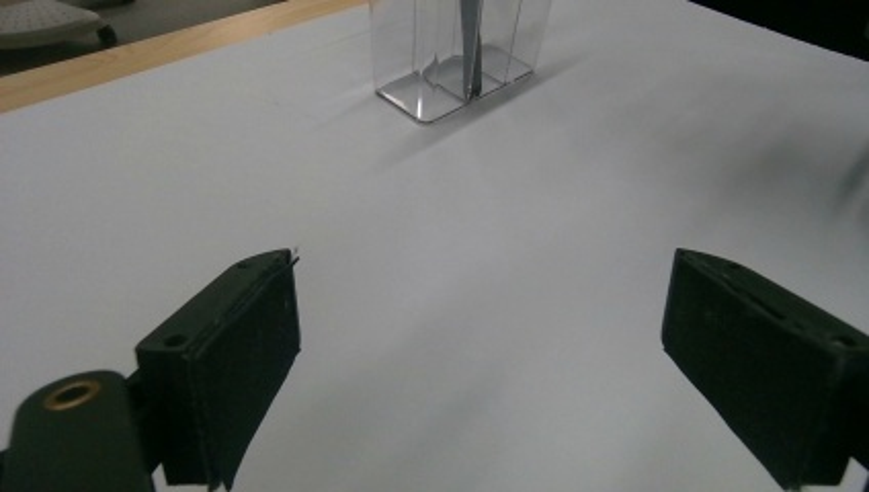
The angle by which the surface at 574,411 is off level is 0°.
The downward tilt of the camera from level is 50°.
